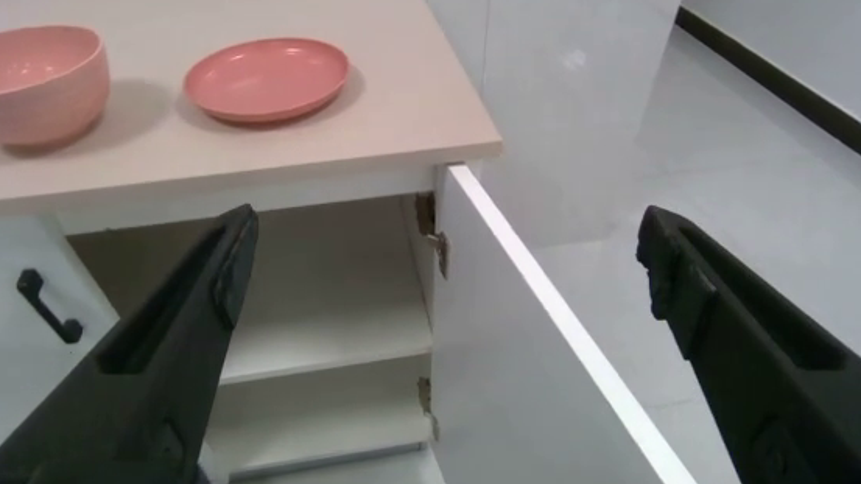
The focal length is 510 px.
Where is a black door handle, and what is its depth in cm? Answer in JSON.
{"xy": [67, 327], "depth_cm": 52.7}
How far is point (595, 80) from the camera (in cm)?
114.4
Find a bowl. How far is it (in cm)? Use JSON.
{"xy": [2, 95], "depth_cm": 39.3}
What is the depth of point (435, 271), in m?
0.597
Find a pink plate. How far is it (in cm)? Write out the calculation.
Location: (265, 80)
Opposite edges: (184, 80), (344, 80)
Apparent size = 344 - 184 = 160 px
Real size ≈ 16.3 cm
Distance = focal length · real size / apparent size = 510 · 16.3 / 160 = 52.0 cm
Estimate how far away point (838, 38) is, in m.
1.514
